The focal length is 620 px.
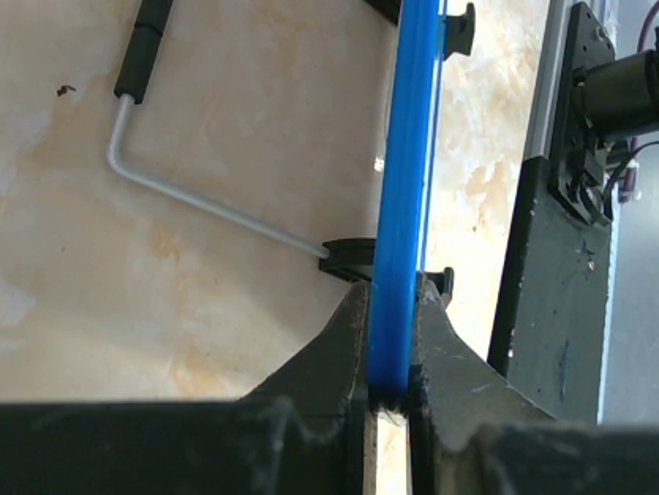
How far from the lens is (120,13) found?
218mm

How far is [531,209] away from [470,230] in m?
0.067

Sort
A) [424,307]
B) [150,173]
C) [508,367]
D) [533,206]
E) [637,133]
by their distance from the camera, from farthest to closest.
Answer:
[637,133] > [533,206] > [508,367] > [150,173] > [424,307]

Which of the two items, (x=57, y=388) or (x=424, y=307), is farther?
(x=57, y=388)

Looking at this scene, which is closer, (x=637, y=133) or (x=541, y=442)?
(x=541, y=442)

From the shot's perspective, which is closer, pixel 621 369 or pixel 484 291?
pixel 484 291

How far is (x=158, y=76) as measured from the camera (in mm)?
225

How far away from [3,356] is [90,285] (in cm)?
3.1

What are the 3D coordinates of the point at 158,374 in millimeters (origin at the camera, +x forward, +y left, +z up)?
(216, 57, -42)

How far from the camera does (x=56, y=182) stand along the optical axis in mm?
198

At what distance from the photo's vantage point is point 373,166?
0.983ft

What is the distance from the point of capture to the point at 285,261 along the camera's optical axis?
0.257 m

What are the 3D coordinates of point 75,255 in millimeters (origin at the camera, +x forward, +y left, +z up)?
(200, 79, -2)

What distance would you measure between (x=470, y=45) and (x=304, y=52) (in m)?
0.120

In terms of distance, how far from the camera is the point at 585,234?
0.448 meters

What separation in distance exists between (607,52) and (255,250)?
1.324 ft

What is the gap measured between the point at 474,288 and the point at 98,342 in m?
0.220

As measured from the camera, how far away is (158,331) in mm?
217

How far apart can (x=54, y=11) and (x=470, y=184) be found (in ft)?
0.794

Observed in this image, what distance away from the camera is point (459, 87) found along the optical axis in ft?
1.216

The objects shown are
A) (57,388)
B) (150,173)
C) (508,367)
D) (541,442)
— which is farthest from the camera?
(508,367)

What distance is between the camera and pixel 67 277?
198 mm

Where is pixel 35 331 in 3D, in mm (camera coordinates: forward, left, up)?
(191, 86, -24)
